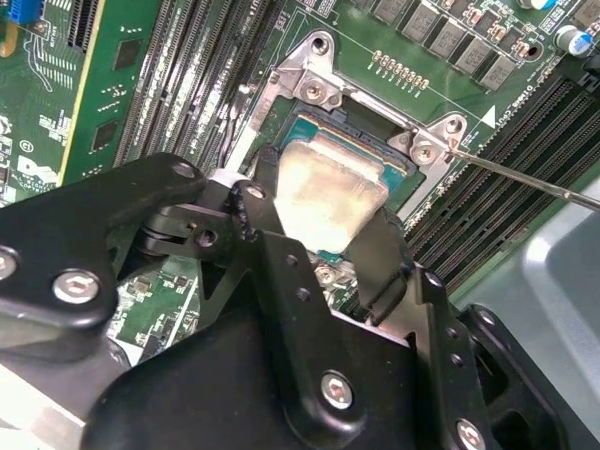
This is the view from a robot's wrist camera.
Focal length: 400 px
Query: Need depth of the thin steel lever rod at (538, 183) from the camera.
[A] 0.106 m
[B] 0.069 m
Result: A
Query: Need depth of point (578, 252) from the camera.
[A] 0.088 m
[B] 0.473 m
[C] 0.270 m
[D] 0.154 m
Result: D
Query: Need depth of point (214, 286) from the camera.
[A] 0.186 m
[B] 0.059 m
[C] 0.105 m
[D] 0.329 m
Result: C
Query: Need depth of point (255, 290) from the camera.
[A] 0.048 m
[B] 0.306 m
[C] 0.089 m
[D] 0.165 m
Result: C
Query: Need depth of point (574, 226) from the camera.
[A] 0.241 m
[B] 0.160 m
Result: B
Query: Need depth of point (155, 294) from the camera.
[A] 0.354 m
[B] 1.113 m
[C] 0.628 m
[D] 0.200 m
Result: D
